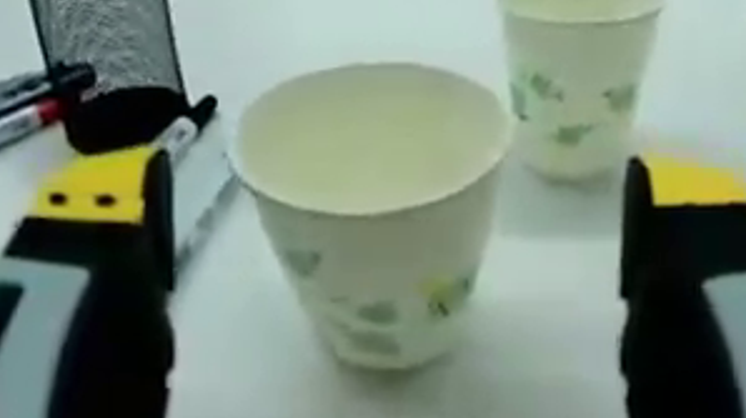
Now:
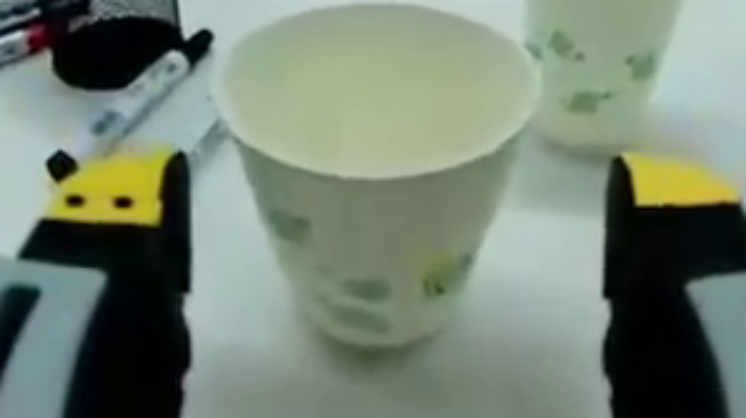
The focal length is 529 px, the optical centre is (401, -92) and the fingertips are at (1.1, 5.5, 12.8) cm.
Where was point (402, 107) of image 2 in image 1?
[397, 154]
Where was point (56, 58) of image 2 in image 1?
[69, 130]
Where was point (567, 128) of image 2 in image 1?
[553, 160]
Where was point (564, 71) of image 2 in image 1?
[546, 109]
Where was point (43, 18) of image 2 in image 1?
[54, 93]
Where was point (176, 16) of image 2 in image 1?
[180, 84]
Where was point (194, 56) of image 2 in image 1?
[201, 120]
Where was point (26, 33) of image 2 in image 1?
[37, 108]
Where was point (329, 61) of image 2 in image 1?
[327, 118]
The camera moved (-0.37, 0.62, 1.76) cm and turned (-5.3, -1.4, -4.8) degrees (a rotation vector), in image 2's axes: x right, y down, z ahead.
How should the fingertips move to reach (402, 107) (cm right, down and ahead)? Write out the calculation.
Match in image 1: (397, 154)
Lens distortion: too large to triangulate
Depth ≈ 14.1 cm
Right of the camera ≈ 0.0 cm
Down from the camera ≈ 5.6 cm
Offset = (right, down, depth) - fingertips = (0.0, 5.6, 14.1) - (1.1, 5.5, 12.8) = (-1.1, 0.1, 1.3) cm
Would the fingertips close on that exact spot? maybe
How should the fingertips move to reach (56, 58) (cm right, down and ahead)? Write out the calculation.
Match in image 1: (69, 130)
Lens distortion: too large to triangulate
Depth ≈ 22.1 cm
Right of the camera ≈ -17.7 cm
Down from the camera ≈ 7.7 cm
Offset = (right, down, depth) - fingertips = (-17.7, 7.7, 22.1) - (1.1, 5.5, 12.8) = (-18.8, 2.2, 9.3) cm
Would the fingertips close on that exact spot? no
